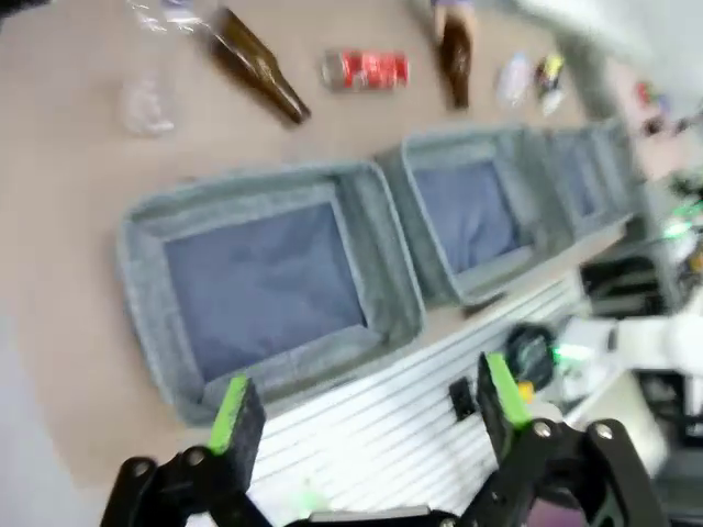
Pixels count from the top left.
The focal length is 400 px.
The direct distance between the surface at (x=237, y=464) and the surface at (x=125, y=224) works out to 0.281 metres.
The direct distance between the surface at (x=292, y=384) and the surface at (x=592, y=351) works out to 0.706 metres.
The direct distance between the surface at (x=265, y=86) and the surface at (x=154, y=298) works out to 0.273 metres.
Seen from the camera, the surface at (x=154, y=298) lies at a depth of 0.370 metres.
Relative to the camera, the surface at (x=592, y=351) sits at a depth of 0.773 metres.
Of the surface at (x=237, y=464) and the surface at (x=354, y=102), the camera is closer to the surface at (x=237, y=464).
